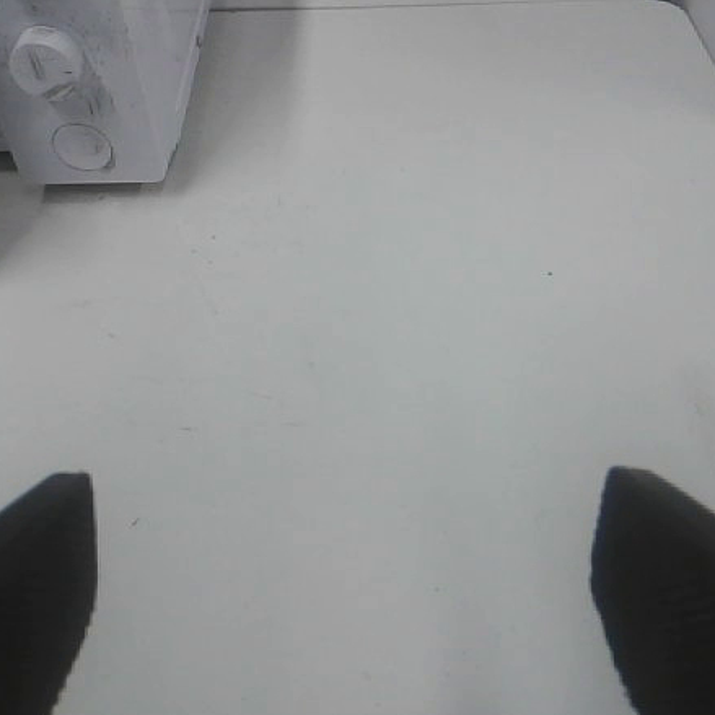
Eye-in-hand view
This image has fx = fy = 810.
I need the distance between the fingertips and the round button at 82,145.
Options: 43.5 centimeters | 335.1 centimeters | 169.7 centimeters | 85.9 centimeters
43.5 centimeters
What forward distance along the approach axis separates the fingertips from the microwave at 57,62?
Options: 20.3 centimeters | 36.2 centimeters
36.2 centimeters
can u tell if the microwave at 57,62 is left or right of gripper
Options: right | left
left
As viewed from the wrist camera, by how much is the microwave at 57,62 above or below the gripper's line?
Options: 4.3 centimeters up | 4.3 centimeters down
4.3 centimeters up
